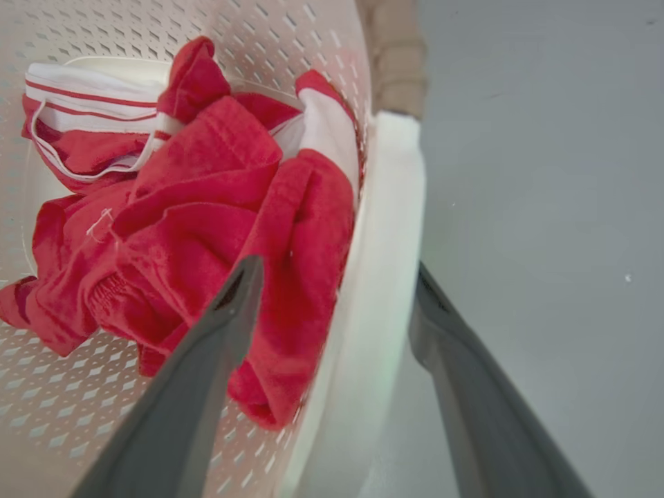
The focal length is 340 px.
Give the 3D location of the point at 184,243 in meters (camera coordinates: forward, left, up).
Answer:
(0.157, 0.069, 0.003)

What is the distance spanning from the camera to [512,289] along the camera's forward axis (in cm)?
22.2

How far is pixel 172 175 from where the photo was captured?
0.540 feet

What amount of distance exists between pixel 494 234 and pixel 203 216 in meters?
0.17

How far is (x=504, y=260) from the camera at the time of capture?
0.22 metres

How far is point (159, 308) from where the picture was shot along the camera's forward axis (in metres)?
0.18

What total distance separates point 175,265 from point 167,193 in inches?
1.35

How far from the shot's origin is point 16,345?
0.784 feet

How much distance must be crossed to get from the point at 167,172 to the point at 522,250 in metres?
0.21

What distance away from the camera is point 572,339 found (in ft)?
0.71

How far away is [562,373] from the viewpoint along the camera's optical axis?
0.22 m

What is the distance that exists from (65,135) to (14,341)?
0.16m

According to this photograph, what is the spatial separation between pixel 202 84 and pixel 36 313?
18.6 centimetres

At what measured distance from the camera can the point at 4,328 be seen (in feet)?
0.80

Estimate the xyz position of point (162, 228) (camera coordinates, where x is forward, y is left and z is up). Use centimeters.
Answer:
(15.2, 7.7, 0.9)

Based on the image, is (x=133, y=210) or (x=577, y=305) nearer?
(x=133, y=210)

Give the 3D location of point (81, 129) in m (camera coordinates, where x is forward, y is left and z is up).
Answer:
(0.244, 0.186, 0.089)

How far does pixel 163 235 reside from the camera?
153 millimetres

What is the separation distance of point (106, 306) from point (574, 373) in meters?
0.28
